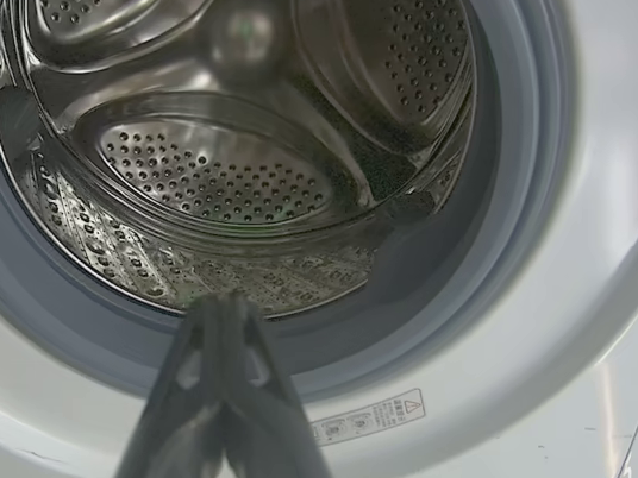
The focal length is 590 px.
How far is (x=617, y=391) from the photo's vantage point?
1.245ft

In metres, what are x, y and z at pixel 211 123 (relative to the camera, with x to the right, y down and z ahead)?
(-0.130, -0.138, 0.700)

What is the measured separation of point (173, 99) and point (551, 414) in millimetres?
515

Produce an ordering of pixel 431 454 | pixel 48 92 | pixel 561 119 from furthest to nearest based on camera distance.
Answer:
pixel 48 92 → pixel 431 454 → pixel 561 119

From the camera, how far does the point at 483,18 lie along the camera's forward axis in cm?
28.5

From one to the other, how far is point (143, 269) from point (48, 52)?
0.271 m

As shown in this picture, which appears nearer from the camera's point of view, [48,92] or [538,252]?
[538,252]

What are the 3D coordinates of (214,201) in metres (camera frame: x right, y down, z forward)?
(-0.136, -0.048, 0.754)

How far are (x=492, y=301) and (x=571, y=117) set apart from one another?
0.366 ft

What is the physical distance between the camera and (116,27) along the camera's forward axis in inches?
25.30

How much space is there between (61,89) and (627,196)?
0.595m

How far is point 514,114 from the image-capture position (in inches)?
12.10

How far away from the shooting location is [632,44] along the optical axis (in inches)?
11.64

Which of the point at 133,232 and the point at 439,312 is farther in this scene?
the point at 133,232

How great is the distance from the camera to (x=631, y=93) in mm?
306

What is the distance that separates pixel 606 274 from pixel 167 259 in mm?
497

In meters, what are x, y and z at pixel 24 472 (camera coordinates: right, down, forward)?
(-0.213, 0.170, 0.391)

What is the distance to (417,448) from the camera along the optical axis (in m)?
0.410

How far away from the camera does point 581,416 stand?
0.387m

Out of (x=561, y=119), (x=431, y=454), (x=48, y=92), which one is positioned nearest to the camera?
(x=561, y=119)

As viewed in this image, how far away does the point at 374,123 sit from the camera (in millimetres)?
706

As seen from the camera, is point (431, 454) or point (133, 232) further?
point (133, 232)

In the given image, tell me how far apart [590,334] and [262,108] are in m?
0.451
